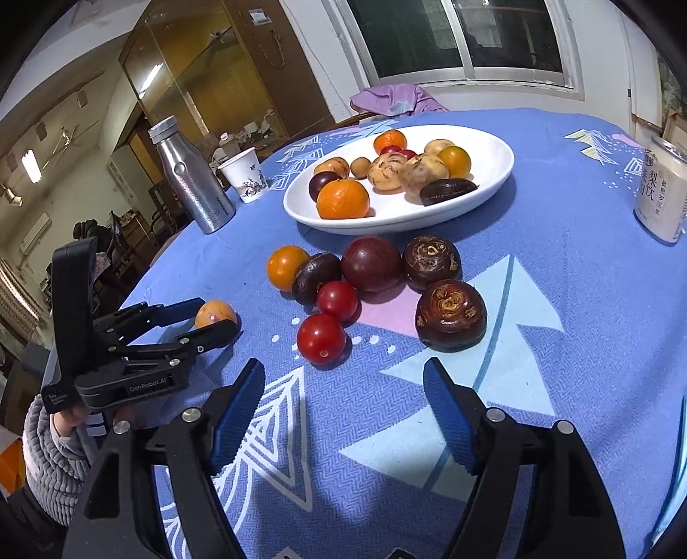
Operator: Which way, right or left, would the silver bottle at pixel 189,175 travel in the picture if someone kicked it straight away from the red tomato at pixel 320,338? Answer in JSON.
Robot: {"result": "left"}
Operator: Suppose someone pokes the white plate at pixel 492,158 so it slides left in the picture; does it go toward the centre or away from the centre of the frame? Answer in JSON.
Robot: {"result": "toward the centre"}
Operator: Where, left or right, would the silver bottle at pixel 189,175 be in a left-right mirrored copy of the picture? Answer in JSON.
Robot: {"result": "right"}
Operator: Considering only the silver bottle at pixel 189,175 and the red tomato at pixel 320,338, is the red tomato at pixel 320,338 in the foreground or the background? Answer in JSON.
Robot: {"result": "the foreground"}
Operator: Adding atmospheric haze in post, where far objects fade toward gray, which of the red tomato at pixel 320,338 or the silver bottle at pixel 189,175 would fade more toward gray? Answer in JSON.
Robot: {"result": "the silver bottle"}
